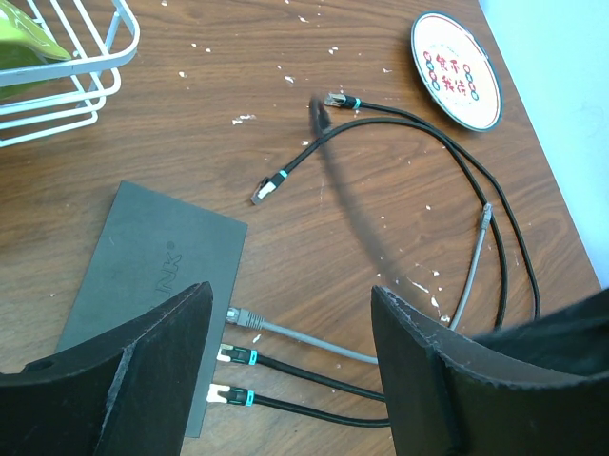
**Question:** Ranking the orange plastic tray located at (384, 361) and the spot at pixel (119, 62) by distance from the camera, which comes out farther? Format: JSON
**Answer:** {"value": null}

**Question:** So how far away from us is the loose plug located at (265, 190) in this picture (inches)? Format: JSON
**Answer:** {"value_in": 13.4}

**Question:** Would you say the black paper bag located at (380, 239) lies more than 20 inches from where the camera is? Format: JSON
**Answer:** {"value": null}

